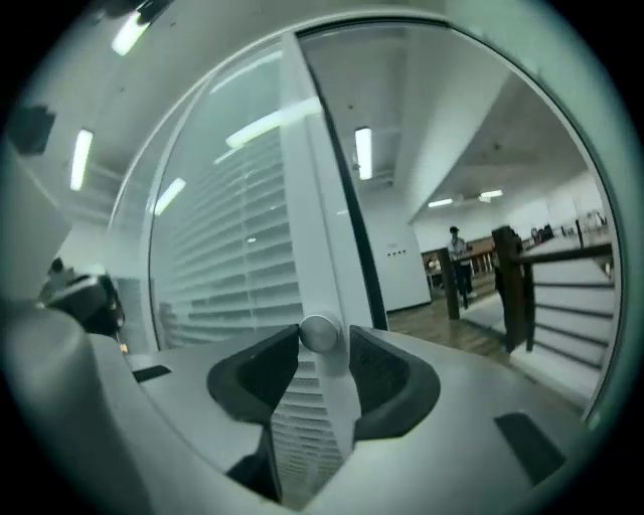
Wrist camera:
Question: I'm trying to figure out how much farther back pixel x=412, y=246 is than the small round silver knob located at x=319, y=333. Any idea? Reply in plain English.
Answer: by 130.8 inches

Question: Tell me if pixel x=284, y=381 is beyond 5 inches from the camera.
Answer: No

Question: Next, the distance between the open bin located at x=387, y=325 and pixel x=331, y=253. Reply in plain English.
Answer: I can't see the open bin here.

